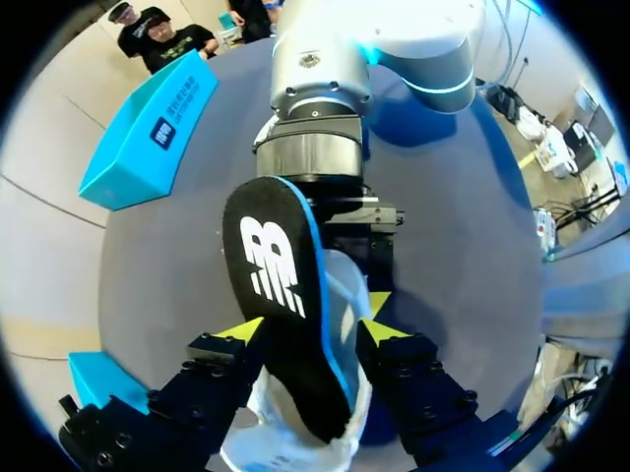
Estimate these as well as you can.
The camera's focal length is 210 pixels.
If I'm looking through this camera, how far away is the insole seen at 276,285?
approximately 11.2 centimeters
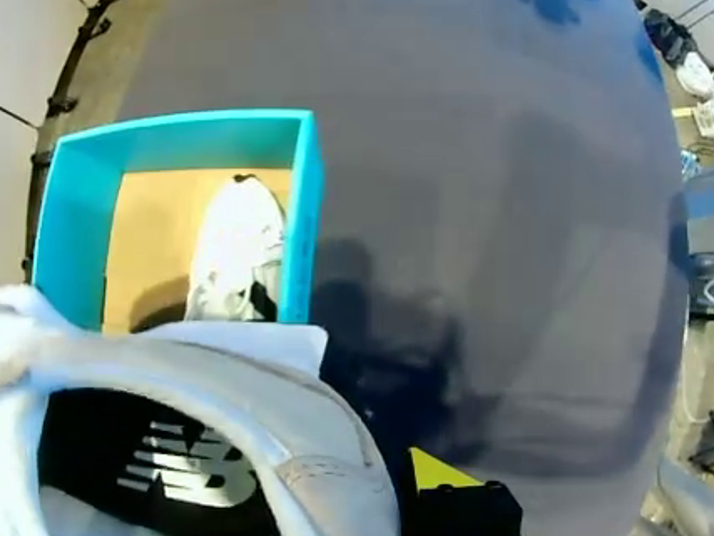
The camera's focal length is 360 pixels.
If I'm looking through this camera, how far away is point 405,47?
approximately 43.8 centimeters
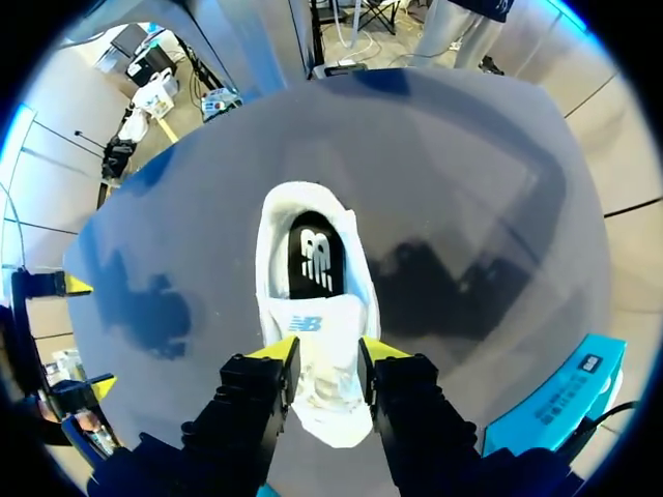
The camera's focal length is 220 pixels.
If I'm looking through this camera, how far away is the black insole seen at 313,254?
approximately 20.8 centimeters
